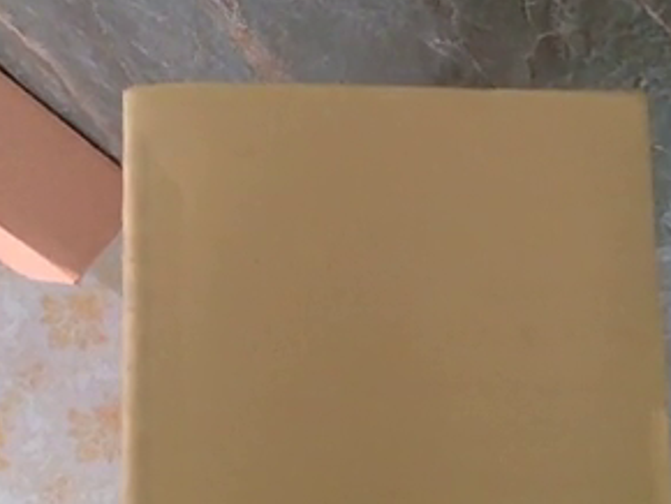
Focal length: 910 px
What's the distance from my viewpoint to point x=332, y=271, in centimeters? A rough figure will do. 7 cm
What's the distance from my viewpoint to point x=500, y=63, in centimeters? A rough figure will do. 12 cm
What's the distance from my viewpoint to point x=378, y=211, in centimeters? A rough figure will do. 7 cm
